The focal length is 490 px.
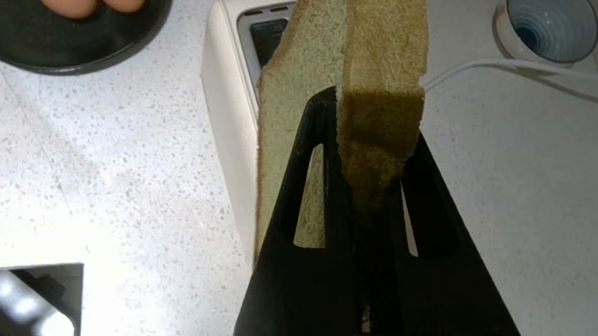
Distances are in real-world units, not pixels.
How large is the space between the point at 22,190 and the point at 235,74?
24.3cm

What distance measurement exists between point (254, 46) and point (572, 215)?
0.417 m

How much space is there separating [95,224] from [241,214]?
136 millimetres

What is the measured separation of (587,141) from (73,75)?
0.569 metres

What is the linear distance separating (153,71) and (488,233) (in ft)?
1.257

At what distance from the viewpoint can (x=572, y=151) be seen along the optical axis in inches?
21.91

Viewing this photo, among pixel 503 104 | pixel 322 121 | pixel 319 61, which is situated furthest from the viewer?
pixel 503 104

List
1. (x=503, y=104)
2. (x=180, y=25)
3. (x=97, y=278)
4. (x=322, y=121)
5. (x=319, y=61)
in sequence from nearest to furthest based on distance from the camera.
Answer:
(x=322, y=121) → (x=319, y=61) → (x=97, y=278) → (x=180, y=25) → (x=503, y=104)

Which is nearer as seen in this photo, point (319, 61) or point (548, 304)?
point (319, 61)

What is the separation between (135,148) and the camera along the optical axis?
18.17 inches

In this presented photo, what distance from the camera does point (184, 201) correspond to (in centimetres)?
46.1

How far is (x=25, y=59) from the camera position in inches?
17.54

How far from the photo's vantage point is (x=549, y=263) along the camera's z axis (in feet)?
1.705

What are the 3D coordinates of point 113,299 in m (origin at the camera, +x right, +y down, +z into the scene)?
(-0.160, 0.113, 0.432)

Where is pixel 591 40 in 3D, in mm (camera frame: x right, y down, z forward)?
(327, -143, 523)

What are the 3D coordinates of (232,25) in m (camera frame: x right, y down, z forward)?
(-0.046, -0.098, 0.330)

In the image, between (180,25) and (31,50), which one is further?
(180,25)

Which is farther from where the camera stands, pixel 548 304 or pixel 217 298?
pixel 548 304

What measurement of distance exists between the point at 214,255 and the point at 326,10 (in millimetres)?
361

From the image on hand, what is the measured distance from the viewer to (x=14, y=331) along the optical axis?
0.932m

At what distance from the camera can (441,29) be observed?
0.557m

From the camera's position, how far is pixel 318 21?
0.133 metres

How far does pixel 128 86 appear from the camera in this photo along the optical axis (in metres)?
0.472
